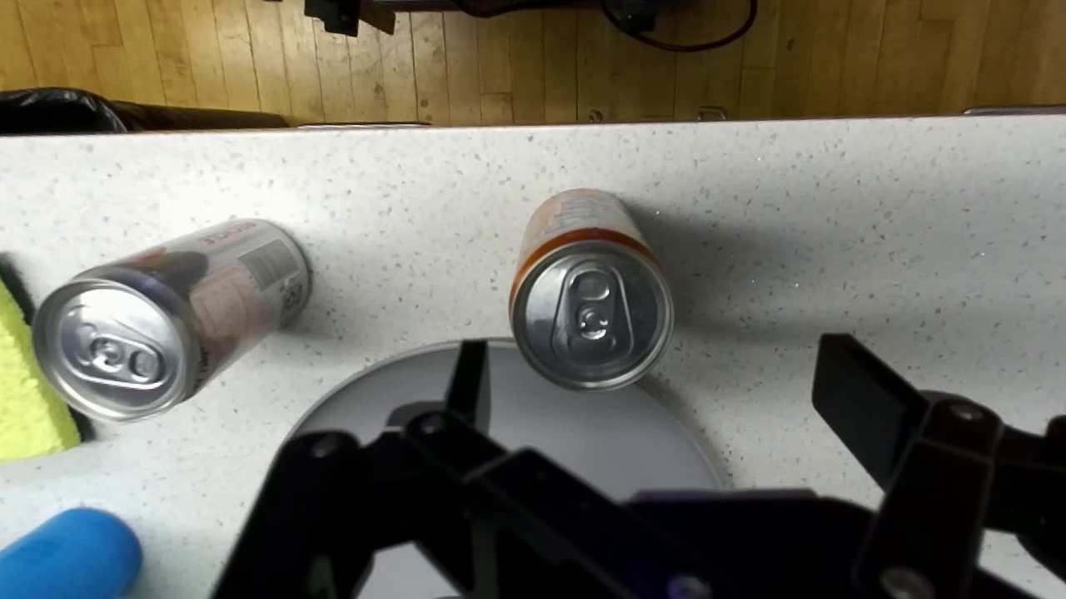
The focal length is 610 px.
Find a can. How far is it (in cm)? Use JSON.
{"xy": [146, 325], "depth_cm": 20.9}
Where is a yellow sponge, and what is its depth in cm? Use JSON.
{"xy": [38, 431], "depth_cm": 32.2}
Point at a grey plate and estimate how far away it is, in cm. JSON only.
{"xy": [609, 433], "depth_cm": 33.4}
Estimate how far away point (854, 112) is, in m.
1.091
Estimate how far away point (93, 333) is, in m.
0.209
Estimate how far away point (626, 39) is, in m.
1.062
